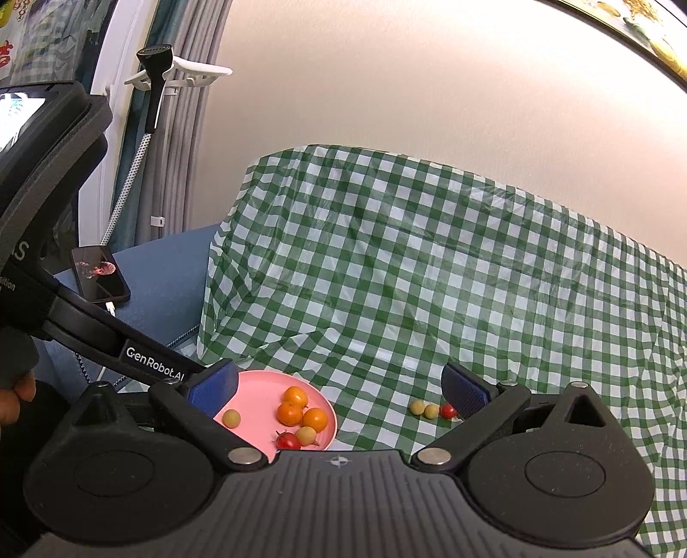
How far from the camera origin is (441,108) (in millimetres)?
803

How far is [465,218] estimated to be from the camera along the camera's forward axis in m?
0.75

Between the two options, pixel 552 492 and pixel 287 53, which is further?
pixel 287 53

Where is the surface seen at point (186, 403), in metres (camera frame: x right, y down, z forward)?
(-0.042, 0.031, 0.075)

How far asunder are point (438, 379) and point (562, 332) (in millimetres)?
351

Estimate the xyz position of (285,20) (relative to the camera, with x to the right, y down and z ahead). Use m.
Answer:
(-0.195, -0.936, 0.825)

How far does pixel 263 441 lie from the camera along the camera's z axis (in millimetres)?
407

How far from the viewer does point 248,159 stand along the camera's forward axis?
1022 mm

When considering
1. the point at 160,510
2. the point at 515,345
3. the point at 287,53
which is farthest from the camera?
the point at 287,53

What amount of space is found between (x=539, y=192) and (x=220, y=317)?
0.91 metres

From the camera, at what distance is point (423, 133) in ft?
2.76

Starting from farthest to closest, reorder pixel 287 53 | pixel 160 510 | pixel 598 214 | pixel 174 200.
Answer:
pixel 174 200 > pixel 287 53 > pixel 598 214 > pixel 160 510

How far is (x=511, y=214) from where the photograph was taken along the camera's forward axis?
0.73 m

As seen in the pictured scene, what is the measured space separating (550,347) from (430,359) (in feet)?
1.01

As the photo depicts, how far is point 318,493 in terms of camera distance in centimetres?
4.7

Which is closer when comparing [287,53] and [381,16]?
[381,16]

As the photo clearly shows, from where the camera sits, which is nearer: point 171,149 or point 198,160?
point 171,149

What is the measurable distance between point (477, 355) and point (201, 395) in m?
0.68

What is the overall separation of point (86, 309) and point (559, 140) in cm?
107.6

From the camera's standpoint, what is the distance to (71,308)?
0.09 metres

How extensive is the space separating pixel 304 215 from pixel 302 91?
469 mm

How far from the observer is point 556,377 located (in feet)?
1.95

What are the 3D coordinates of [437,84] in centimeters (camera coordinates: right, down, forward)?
(28.6, -60.0, 78.3)
